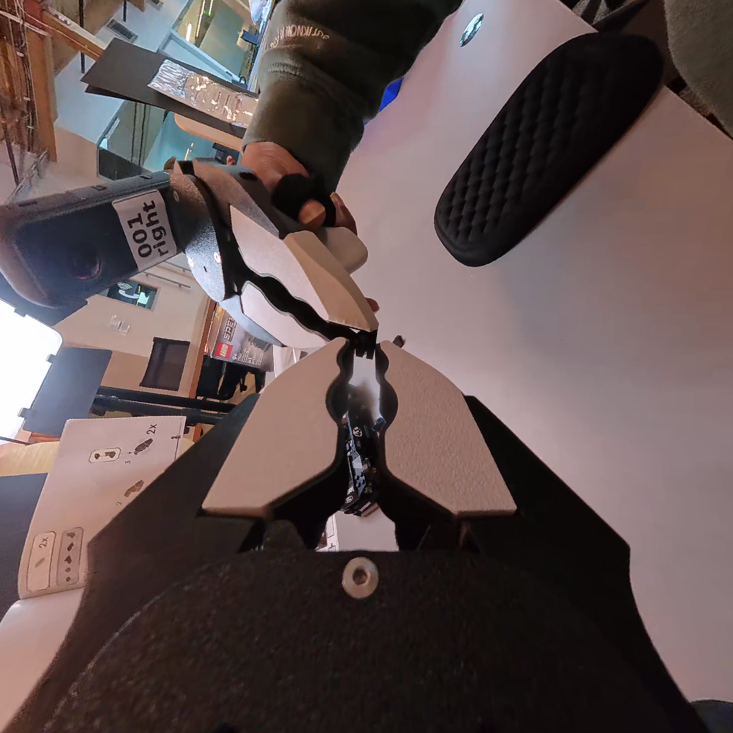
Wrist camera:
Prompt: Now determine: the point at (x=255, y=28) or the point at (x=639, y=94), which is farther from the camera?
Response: The point at (x=255, y=28)

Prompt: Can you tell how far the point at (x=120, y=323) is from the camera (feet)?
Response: About 14.9 ft

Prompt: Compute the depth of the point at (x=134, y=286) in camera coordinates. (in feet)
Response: About 15.8 ft

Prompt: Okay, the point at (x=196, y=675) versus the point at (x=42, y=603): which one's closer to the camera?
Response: The point at (x=196, y=675)

